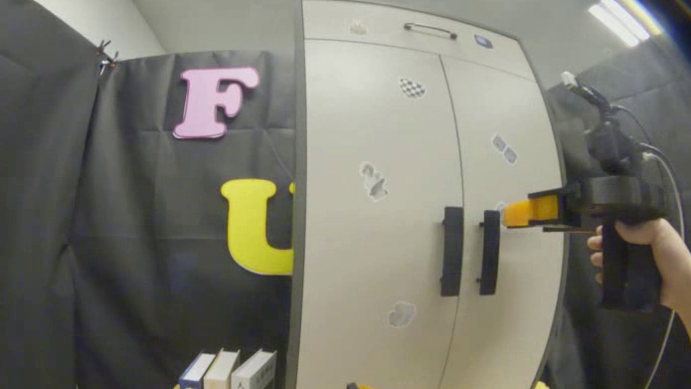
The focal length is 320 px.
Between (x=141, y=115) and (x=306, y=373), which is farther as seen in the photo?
(x=141, y=115)

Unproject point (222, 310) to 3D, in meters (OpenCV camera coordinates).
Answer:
(-0.373, 0.411, 0.872)

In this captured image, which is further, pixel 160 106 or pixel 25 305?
pixel 160 106

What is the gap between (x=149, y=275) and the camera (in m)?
0.833

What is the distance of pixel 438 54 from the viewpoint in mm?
582

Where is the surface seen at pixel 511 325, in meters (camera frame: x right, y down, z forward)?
(0.357, 0.272, 0.532)

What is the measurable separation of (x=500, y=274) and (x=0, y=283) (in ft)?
3.801

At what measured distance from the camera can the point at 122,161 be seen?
87.3cm

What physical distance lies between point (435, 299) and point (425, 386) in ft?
0.627

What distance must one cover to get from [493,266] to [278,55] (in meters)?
1.119

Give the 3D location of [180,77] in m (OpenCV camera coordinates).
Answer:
(-0.580, -0.531, 1.016)

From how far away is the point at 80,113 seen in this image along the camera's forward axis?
80.2 cm

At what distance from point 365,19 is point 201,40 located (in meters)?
2.301

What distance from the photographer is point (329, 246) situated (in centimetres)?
47.5

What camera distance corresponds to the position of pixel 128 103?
92.9 cm

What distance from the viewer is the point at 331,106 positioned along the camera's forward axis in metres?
0.511

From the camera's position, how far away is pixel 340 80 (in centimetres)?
52.4

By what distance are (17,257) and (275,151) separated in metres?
0.891

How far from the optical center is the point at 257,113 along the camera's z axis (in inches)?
41.23

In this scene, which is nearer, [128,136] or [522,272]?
[522,272]

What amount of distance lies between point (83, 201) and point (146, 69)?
642 millimetres
